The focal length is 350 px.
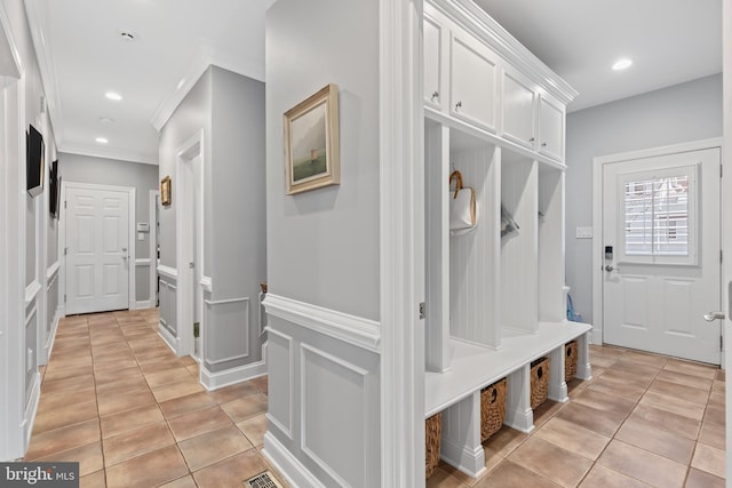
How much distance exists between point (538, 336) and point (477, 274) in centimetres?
74

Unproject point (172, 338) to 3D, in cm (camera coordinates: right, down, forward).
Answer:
(-210, 103, 380)

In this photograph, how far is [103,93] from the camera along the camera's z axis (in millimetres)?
3697

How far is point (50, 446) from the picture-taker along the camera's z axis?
203cm

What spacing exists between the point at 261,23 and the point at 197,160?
5.36 feet

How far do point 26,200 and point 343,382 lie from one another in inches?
89.0

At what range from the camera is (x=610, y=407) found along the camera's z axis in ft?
8.18

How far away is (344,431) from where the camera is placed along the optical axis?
4.74 ft

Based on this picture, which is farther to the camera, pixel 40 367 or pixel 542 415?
pixel 40 367

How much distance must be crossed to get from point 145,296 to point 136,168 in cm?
226

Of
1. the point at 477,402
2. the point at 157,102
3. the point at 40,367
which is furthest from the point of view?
the point at 157,102

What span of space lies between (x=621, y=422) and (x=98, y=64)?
16.2 ft

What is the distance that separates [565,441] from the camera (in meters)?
2.08

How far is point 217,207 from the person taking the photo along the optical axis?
2.85 metres

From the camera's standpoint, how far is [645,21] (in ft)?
8.26

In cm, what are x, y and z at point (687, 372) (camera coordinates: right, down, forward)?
(291, 116, 317)

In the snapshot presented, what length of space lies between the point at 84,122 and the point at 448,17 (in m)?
5.00

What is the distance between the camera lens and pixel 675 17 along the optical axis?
248cm

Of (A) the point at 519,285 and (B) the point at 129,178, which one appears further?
(B) the point at 129,178

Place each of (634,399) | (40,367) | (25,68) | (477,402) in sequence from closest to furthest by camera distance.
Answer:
(477,402) < (25,68) < (634,399) < (40,367)

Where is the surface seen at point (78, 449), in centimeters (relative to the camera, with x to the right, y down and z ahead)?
(-164, 117, 200)

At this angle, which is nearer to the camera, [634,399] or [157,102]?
[634,399]

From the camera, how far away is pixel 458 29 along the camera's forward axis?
196 centimetres
